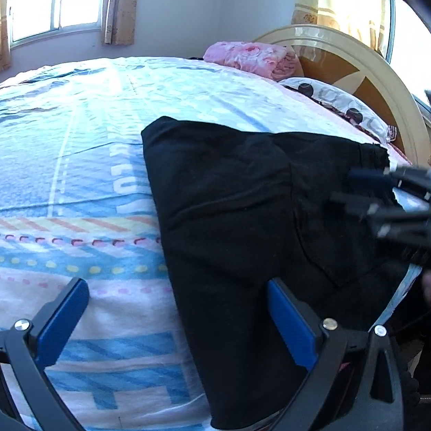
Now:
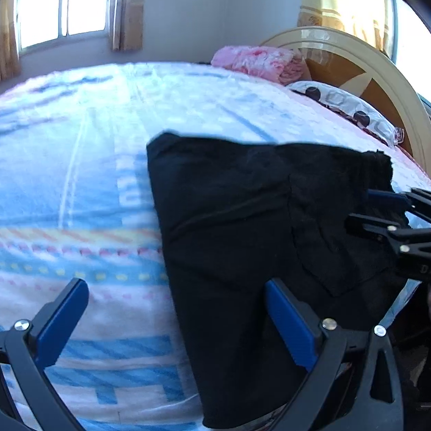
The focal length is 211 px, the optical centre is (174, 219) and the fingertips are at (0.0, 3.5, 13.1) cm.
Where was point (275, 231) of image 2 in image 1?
[278, 220]
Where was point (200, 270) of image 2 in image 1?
[203, 260]
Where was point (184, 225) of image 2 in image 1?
[183, 213]
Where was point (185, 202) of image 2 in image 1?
[185, 189]
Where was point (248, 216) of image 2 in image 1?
[250, 205]
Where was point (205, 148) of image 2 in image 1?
[203, 134]
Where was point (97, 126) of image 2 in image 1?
[89, 116]
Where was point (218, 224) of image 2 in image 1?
[220, 212]
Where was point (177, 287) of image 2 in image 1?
[178, 280]
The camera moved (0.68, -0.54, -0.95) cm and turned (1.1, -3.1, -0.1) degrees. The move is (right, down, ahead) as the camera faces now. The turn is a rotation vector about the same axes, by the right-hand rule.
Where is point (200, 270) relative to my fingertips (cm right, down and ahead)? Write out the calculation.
In image 1: (203, 260)
Lens distortion: small
Without the rotation = (203, 260) rotated by (-1.1, 3.1, 0.1) degrees = (215, 265)
Disparity in x = 215 − 200 = 15 px
Pixels from centre = 215 − 174 = 41 px
Depth = (focal length × move right − pixels from centre × move ahead) / disparity = (211 × 0.68 − 41 × (-0.95)) / 15 = (143.48 − (-38.95)) / 15 = 182.43 / 15 = 12.2 cm
Right of the camera = (x − centre x) × depth / focal length = (200 − 174) × 12.2 / 211 = 1.5 cm
Down from the camera = (y − centre y) × depth / focal length = (270 − 219) × 12.2 / 211 = 2.9 cm
From the fingertips = (right, down, depth) − fingertips = (1.5, 2.9, 12.2) − (0.0, 3.5, 13.1) = (1.5, -0.6, -0.9) cm
If I closed now, would that point be between the fingertips? yes
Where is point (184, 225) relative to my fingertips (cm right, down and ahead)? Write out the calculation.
In image 1: (183, 213)
Lens distortion: too large to triangulate
Depth by eye ≈ 13.6 cm
Right of the camera = (x − centre x) × depth / focal length = (184 − 174) × 13.6 / 211 = 0.6 cm
Down from the camera = (y − centre y) × depth / focal length = (225 − 219) × 13.6 / 211 = 0.4 cm
From the fingertips = (right, down, depth) − fingertips = (0.6, 0.4, 13.6) − (0.0, 3.5, 13.1) = (0.6, -3.1, 0.5) cm
If I closed now, would that point be between the fingertips? no
